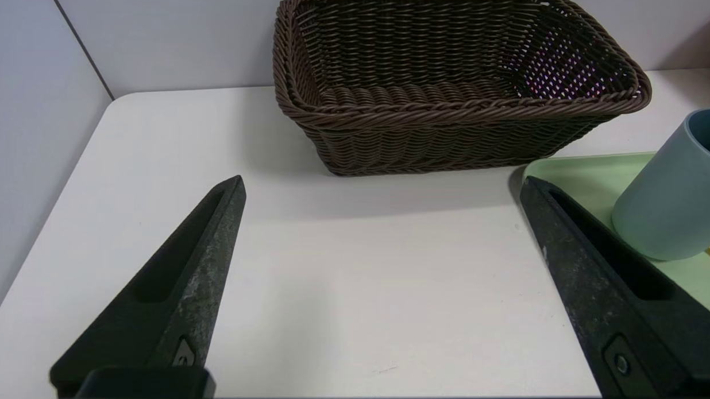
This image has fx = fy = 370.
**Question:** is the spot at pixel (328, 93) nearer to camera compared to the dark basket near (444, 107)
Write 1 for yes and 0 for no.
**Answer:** 0

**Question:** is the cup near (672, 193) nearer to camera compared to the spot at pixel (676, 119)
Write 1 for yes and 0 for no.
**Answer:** 1

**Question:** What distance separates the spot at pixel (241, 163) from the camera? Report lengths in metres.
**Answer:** 0.361 metres.

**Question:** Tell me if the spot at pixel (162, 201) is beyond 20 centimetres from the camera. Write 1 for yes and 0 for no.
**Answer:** 1

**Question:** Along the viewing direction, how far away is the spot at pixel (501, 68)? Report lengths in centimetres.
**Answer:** 43.3 centimetres.

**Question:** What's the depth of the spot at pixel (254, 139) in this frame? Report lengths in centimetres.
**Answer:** 38.3 centimetres.

